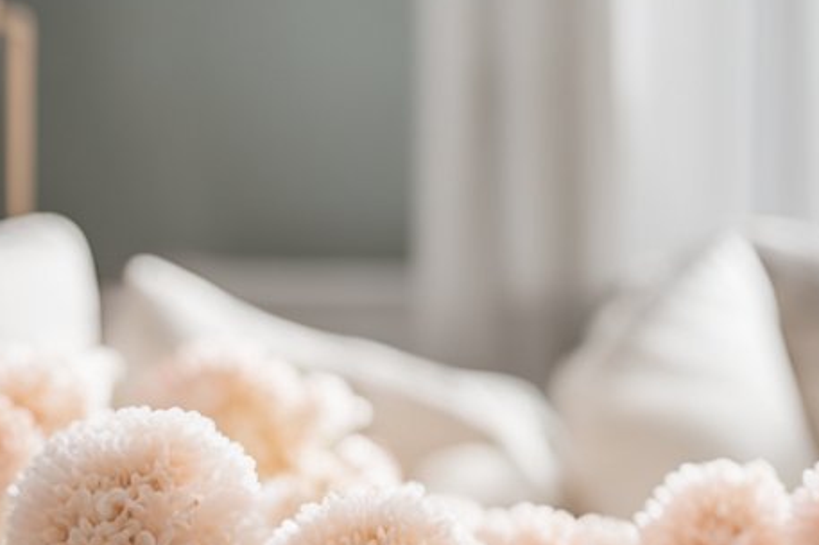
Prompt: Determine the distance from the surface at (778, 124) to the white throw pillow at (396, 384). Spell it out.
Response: One hundred eleven centimetres.

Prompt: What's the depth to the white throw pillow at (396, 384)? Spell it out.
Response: Three hundred fifteen centimetres.

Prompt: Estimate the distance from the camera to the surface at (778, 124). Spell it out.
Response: Four hundred fourteen centimetres.

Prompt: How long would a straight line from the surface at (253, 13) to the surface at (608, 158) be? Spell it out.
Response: Eighty centimetres.

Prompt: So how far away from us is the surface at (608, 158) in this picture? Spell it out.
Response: Four hundred twenty-one centimetres.

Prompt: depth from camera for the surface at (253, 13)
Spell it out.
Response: Four hundred eighty-eight centimetres.

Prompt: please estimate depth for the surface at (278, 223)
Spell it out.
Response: Four hundred eighty-nine centimetres.

